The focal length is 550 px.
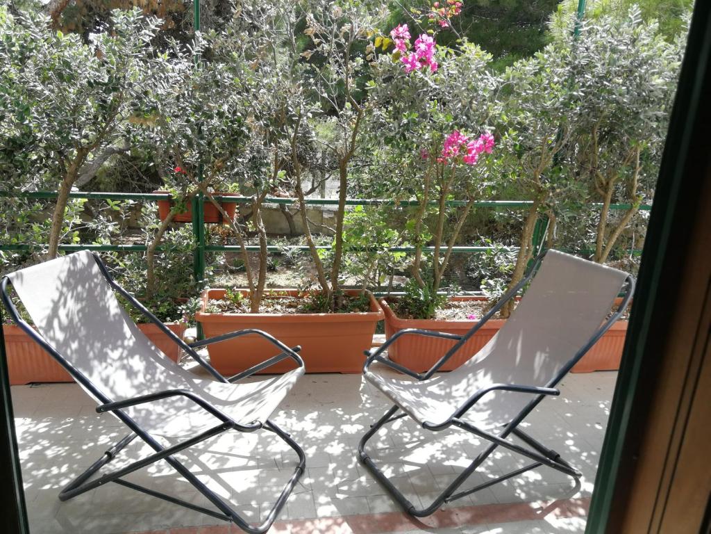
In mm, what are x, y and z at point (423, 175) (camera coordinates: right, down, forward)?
(436, -588, 3529)

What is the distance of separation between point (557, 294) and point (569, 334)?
232 mm

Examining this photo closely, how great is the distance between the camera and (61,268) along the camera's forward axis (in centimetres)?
237

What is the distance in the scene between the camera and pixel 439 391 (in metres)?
2.63

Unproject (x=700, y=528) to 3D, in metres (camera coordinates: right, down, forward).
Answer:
(0.65, 0.49, 1.03)

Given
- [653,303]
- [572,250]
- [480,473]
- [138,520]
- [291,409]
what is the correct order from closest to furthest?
[653,303], [138,520], [480,473], [291,409], [572,250]

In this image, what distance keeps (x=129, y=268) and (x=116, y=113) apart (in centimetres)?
106

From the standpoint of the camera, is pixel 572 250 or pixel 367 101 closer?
pixel 367 101

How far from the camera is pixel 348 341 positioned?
134 inches

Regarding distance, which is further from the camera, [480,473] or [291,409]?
[291,409]

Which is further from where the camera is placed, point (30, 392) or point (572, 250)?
point (572, 250)

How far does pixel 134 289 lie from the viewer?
11.8 feet

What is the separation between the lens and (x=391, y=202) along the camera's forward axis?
11.8 feet

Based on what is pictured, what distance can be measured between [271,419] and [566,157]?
2.40 m

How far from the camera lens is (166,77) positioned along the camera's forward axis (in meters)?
3.05

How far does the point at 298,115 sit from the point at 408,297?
1.43 m

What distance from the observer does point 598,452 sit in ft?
9.02

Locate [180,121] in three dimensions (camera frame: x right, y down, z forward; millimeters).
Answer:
(-985, -820, 3092)

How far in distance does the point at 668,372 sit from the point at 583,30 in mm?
2805

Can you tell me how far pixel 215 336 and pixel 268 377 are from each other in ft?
1.55

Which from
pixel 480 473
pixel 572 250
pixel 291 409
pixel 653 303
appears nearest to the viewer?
pixel 653 303

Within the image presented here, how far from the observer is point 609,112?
317 cm

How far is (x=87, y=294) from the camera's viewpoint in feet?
8.16
